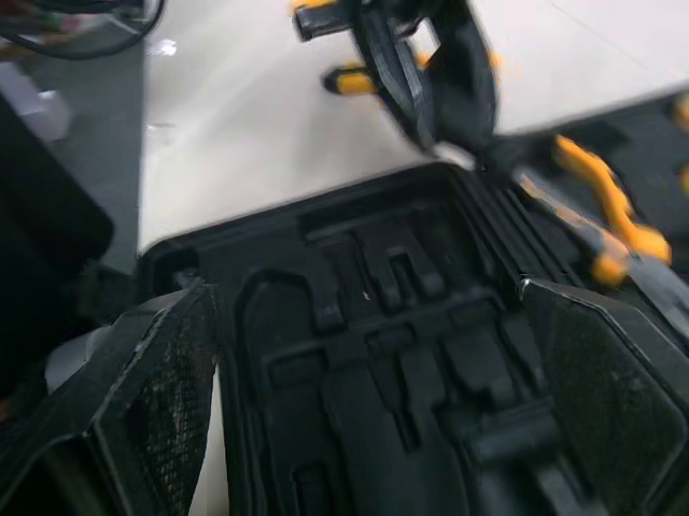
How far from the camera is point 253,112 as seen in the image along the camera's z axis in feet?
1.142

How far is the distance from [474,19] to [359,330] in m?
0.155

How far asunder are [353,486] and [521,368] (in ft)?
0.270

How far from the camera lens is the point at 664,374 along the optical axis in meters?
0.058

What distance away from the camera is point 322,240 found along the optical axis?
0.237 metres

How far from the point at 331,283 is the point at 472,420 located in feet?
0.298

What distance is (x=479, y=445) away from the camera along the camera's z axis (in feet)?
0.528

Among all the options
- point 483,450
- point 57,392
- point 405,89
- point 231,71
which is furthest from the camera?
point 231,71

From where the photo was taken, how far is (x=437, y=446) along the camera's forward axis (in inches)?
6.33

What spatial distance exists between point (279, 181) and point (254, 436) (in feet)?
0.565

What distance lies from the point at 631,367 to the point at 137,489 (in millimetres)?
73

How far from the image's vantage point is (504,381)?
0.565 ft

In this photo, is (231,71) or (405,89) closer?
(405,89)

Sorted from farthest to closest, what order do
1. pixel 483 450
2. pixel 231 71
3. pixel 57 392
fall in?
pixel 231 71
pixel 483 450
pixel 57 392

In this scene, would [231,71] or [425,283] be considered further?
[231,71]

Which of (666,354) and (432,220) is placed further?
(432,220)

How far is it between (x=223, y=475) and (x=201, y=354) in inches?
4.52

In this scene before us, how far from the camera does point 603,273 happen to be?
189 mm

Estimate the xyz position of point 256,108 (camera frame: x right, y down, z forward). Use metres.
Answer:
(-0.073, -0.124, 0.352)

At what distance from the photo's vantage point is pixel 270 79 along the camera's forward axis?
37.6 cm

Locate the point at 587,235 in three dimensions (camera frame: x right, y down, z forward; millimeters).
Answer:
(114, -10, 197)

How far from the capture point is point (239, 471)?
16.5 cm

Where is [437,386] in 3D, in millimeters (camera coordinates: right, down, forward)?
(39, 53, 175)
